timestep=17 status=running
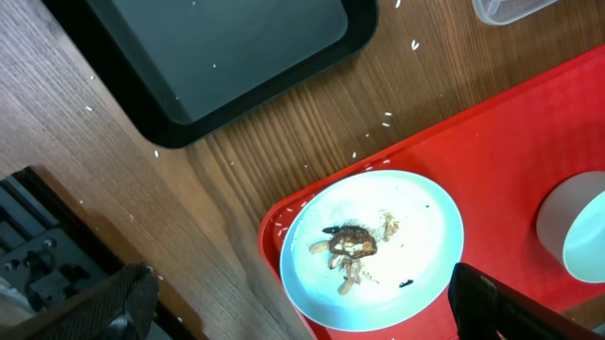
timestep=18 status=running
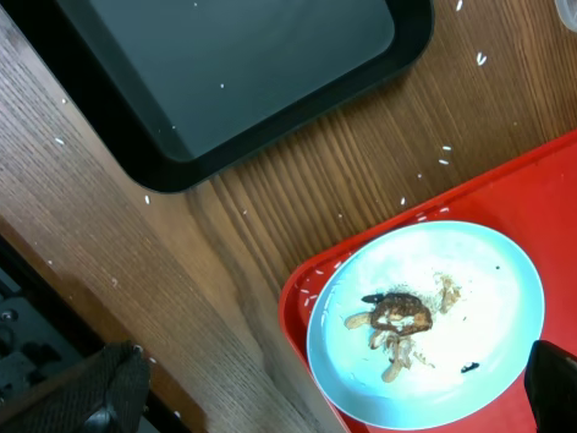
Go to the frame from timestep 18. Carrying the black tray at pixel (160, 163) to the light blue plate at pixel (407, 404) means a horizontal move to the right in the frame.
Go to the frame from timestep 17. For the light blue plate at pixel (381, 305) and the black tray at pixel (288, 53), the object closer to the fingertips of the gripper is the black tray.
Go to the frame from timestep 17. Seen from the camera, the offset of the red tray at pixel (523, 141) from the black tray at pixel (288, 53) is 0.230m right, 0.065m down and 0.054m forward.
